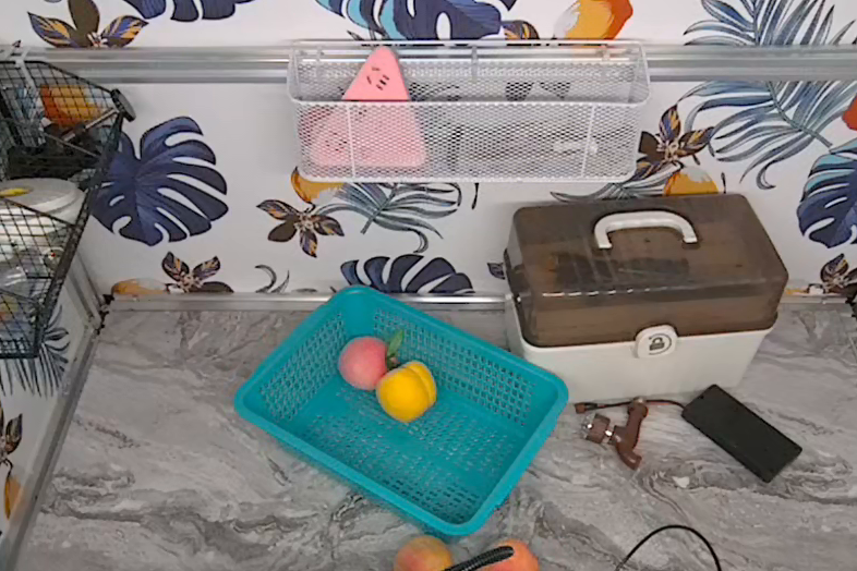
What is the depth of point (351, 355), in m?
1.099
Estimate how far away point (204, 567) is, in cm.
96.2
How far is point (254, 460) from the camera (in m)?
1.061
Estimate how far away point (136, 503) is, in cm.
102.4
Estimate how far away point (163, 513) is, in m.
1.013
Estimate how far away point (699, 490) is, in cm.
103.2
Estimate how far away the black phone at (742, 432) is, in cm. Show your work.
Edges: (699, 397), (785, 467)
Actual span ≈ 14.1 cm
Span in the image = √((785 − 699)² + (467 − 397)²) = 111 px
Focal length ≈ 810 px
Depth = focal length × actual span ÷ span in the image = 810 × 14.1 ÷ 111 = 102.9 cm
